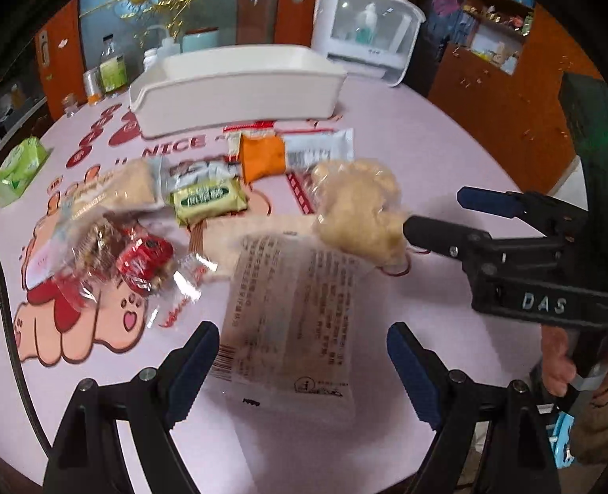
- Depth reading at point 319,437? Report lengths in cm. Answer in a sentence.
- The depth is 12.2 centimetres.
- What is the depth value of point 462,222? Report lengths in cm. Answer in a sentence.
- It's 26.3 centimetres away.
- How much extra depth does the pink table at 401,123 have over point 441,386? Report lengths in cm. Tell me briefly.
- 34.3 centimetres farther.
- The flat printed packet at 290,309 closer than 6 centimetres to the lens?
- nope
